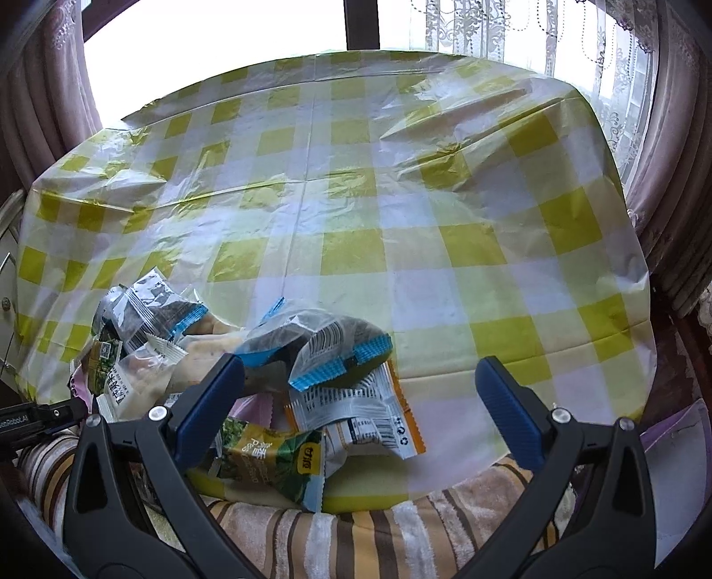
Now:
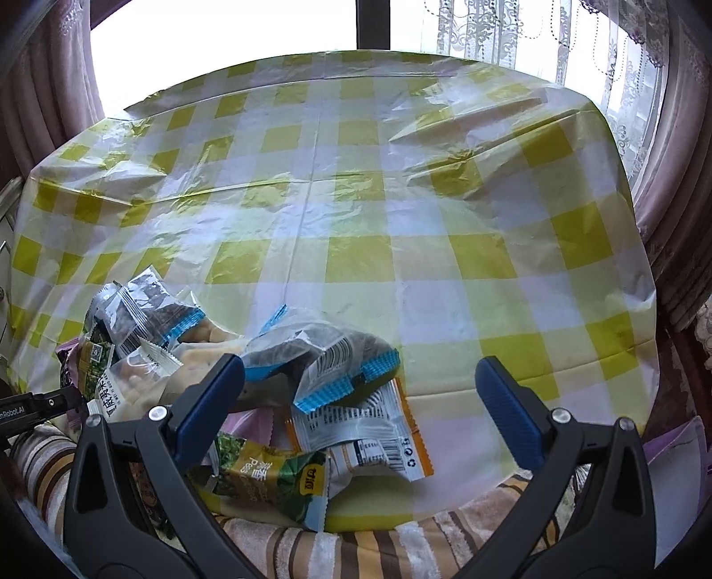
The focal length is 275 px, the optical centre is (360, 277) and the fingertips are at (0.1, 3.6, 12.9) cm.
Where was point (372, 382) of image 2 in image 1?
[364, 364]
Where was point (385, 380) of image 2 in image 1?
[377, 363]
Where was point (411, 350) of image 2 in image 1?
[403, 336]
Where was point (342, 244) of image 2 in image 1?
[337, 238]
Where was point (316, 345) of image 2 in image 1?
[308, 328]
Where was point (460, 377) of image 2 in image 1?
[452, 360]
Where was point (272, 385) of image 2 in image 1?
[271, 373]
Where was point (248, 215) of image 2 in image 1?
[247, 216]
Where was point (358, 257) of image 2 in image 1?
[351, 250]
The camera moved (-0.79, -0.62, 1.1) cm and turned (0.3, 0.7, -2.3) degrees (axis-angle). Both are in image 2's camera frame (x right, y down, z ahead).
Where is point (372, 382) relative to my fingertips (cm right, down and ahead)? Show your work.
Match in image 1: (364, 364)
Lens distortion: too large to triangulate
Estimated depth ≈ 14.9 cm
Right of the camera ≈ 0.7 cm
Down from the camera ≈ 6.0 cm
From the fingertips = (right, down, depth) − fingertips = (0.7, 6.0, 14.9) − (0.1, 3.6, 12.9) = (0.6, 2.4, 2.0) cm
Is that point where the fingertips would close? no
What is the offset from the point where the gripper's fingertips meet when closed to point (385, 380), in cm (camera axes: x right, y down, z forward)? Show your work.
Match in image 1: (377, 363)
Lens distortion: small
Without the rotation = (377, 363) rotated by (-0.3, -0.7, 2.3) degrees = (370, 365)
Parallax in x = 370 − 385 = -15 px
Pixels from centre = 370 − 360 = 10 px
Depth = (focal length × move right − pixels from centre × move ahead) / parallax = (275 × (-0.79) − 10 × 1.1) / (-15) = (-217.25 − 11) / (-15) = -228.25 / (-15) = 15.2 cm
Right of the camera ≈ 1.5 cm
Down from the camera ≈ 6.0 cm
From the fingertips = (right, down, depth) − fingertips = (1.5, 6.0, 15.2) − (0.1, 3.6, 12.9) = (1.4, 2.4, 2.3) cm
Is that point where the fingertips would close? no
